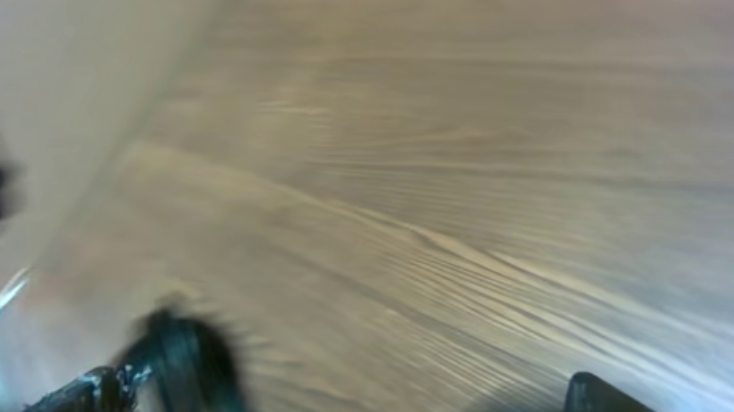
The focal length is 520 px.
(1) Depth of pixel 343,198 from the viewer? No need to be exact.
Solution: 57 cm from the camera.
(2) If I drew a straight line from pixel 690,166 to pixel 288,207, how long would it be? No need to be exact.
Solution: They're about 40 cm apart.
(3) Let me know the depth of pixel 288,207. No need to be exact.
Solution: 61 cm or so.
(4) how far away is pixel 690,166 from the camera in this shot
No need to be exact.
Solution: Around 40 cm.
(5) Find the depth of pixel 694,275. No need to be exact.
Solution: About 35 cm.
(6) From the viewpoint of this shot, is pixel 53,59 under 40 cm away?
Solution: no
